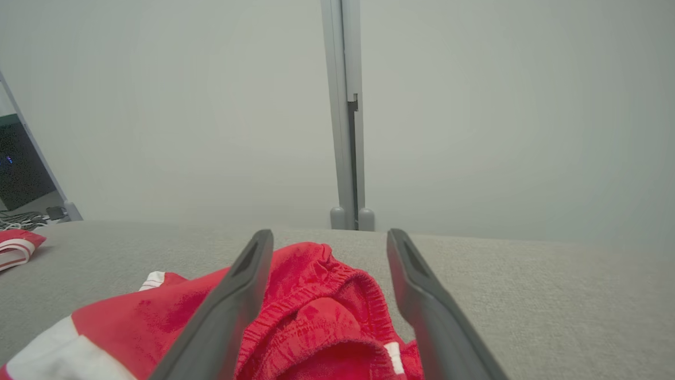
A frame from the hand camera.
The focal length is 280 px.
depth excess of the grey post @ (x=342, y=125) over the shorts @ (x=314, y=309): 47.1 centimetres.
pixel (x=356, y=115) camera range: 61.7 centimetres.
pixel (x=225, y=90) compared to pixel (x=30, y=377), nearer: Pixel (x=30, y=377).
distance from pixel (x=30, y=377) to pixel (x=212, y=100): 64.8 centimetres.
